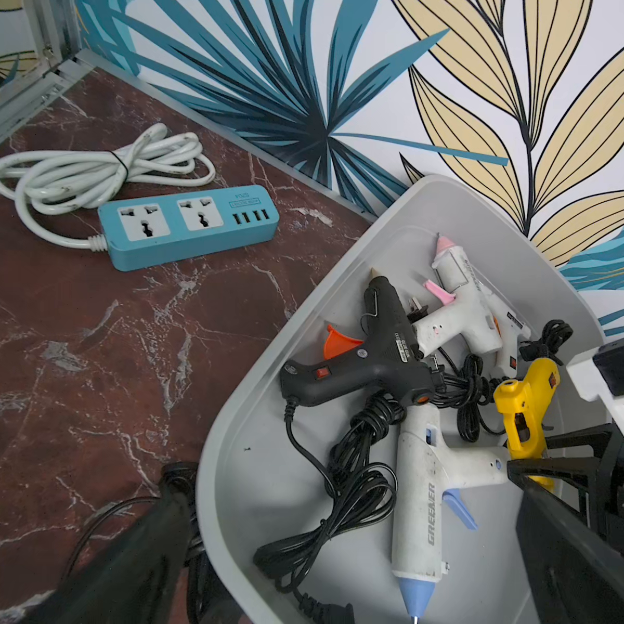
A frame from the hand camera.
Prompt: If the photo is rotated 90 degrees clockwise, which ends up farther left: the blue power strip at (168, 228) or the black glue gun at (386, 362)?
Response: The black glue gun.

Prompt: If I tell someone standing where the camera is to look left of the blue power strip at (168, 228) to find the blue trigger at (452, 497), is that correct advice?
Response: No.

Prompt: A pointer held at the blue trigger at (452, 497) should indicate the blue power strip at (168, 228). Which way in the image does it aim horizontally, right or left?
Response: Left.

